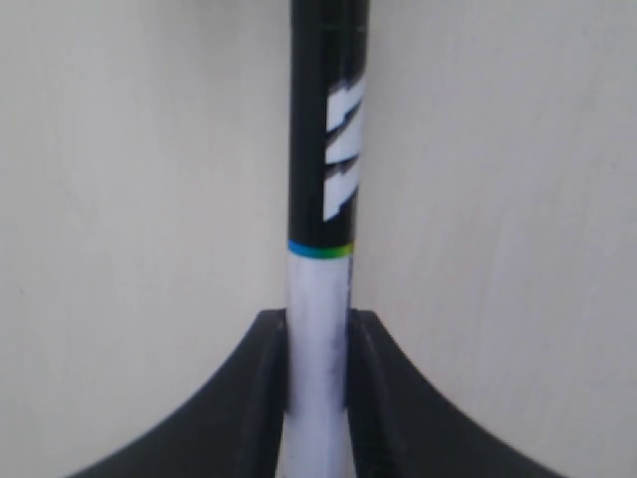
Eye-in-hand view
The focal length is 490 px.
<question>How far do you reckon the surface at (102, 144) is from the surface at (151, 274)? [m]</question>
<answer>0.045 m</answer>
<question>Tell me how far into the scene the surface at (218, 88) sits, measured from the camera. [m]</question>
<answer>0.139 m</answer>
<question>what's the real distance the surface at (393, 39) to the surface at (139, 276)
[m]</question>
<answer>0.112 m</answer>
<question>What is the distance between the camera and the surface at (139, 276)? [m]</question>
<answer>0.168 m</answer>
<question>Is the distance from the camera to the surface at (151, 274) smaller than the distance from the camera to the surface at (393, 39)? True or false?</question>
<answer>false</answer>
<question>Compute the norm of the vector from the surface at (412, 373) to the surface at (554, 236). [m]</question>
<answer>0.065 m</answer>
